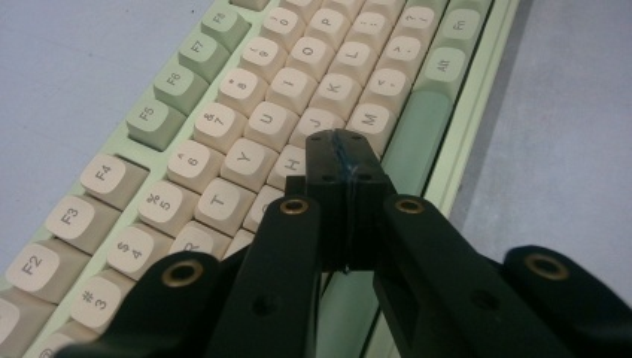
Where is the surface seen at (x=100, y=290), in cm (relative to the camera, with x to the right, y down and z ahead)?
(-7.2, 3.7, 10.7)

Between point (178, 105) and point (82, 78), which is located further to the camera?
point (82, 78)

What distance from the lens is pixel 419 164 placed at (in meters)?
0.116

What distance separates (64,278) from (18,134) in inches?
5.25

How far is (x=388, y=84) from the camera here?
13.1 cm

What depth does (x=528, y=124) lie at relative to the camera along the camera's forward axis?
14.6 centimetres

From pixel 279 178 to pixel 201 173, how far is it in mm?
30

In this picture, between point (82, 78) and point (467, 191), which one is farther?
point (82, 78)

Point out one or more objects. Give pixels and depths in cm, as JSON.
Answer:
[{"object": "keyboard", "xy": [245, 112], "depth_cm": 13.4}, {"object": "green space bar", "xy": [413, 142], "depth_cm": 12.0}]

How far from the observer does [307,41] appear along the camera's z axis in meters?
0.144

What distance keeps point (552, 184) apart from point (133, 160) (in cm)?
17.5

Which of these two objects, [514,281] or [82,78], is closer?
[514,281]

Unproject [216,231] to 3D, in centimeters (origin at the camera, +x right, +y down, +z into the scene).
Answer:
(-3.6, 1.9, 11.6)

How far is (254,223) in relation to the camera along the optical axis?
0.373 ft

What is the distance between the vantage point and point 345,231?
8.7 centimetres

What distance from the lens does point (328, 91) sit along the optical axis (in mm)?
133

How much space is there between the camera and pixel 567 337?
2.00 inches

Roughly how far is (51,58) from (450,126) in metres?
0.255
